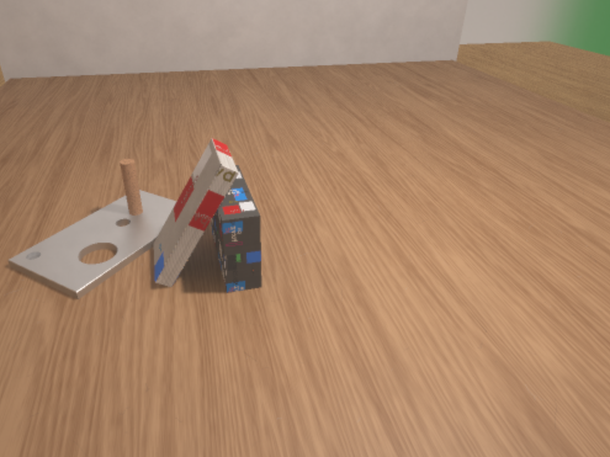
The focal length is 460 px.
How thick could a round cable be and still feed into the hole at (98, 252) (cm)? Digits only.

3.6

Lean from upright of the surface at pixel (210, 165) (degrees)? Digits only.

32

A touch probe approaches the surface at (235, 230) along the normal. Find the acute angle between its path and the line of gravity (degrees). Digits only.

90

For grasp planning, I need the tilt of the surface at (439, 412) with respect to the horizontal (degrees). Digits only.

0

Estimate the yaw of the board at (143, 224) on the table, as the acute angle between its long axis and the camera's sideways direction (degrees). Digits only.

63

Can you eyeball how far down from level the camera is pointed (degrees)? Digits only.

32

